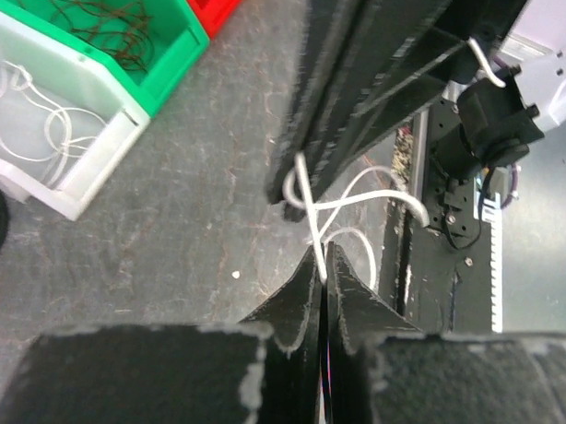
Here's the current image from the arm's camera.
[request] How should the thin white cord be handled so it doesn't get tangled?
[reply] Hold it gently near one end and lift it slowly so the loops can hang free.
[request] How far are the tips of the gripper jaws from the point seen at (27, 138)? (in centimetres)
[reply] 36.3
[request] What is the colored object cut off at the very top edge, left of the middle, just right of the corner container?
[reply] Part of a red bin
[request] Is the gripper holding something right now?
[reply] Yes, a white cord is caught in the gripper.
